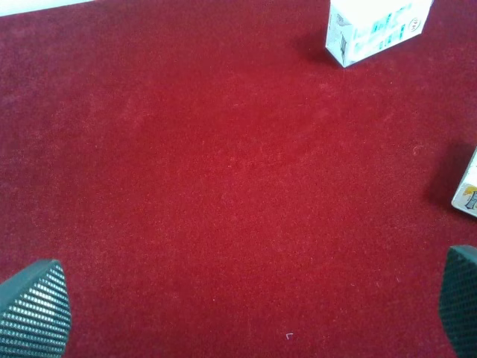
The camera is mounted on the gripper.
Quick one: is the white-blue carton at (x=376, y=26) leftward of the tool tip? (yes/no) no
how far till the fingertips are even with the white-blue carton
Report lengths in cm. 40.8 centimetres
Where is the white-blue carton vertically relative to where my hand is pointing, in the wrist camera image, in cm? up 2.9 centimetres
